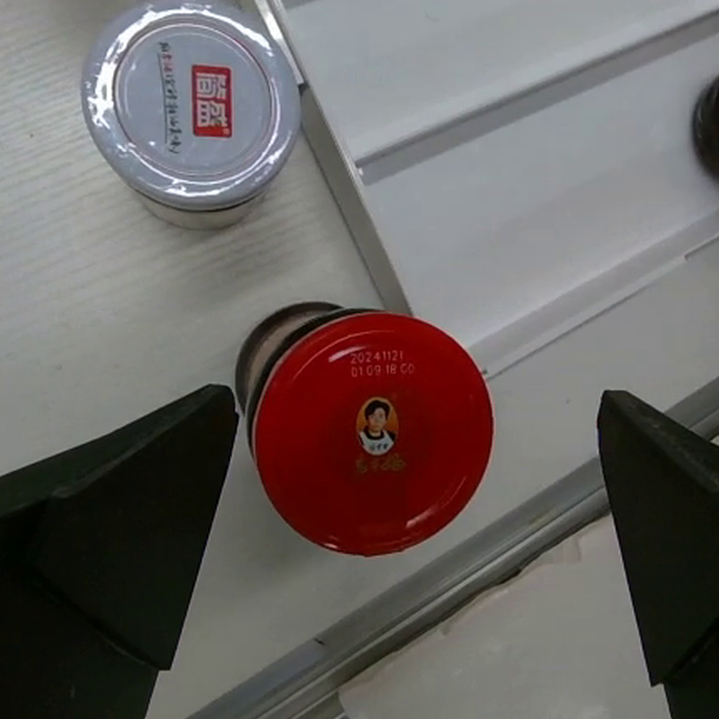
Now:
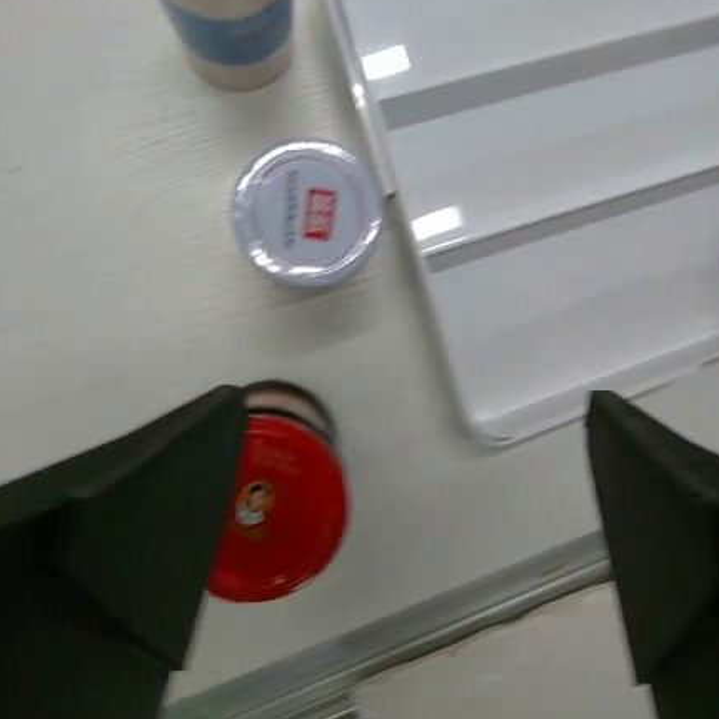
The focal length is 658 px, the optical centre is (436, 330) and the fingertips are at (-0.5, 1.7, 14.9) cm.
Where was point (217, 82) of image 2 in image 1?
out of view
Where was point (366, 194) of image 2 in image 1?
[269, 69]
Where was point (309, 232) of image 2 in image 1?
[200, 128]
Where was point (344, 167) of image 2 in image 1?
[234, 35]
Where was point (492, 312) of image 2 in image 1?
[445, 226]
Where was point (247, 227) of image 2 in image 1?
[115, 129]
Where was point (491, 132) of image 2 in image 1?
[413, 4]
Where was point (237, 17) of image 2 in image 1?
out of view
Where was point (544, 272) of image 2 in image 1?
[498, 172]
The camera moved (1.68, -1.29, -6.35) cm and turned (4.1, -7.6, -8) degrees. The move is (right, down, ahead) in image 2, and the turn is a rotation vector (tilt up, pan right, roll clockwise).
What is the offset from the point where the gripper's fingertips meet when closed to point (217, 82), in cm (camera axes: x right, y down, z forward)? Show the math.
Match in image 1: out of view, so can't triangulate
Depth ≈ 33.6 cm
Right of the camera ≈ -11.3 cm
Down from the camera ≈ -12.8 cm
From the fingertips = (right, down, depth) - fingertips = (-11.3, -12.8, 33.6) - (-0.5, 1.7, 14.9) = (-10.8, -14.5, 18.7) cm
Between the fingers? no
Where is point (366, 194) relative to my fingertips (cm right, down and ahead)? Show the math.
Match in image 1: (269, 69)
Lens distortion: small
Corrected for the turn = (269, 69) rotated by (-4.1, 7.6, 8) degrees = (395, 113)
Disparity in y = 113 - 194 = -81 px
Pixels from centre = 113 - 330 = -217 px
Depth = (focal length · move down - pixels from centre · move ahead) / disparity = (658 · (-1.29) - (-217) · (-6.35)) / (-81) = (-848.82 - 1377.95) / (-81) = -2226.77 / (-81) = 27.5 cm
Right of the camera = (x - centre x) · depth / focal length = (366 - 436) · 27.5 / 658 = -2.9 cm
Down from the camera = (y - centre y) · depth / focal length = (194 - 330) · 27.5 / 658 = -5.7 cm
From the fingertips = (right, down, depth) - fingertips = (-2.9, -5.7, 27.5) - (-0.5, 1.7, 14.9) = (-2.4, -7.4, 12.6) cm
Between the fingers? no
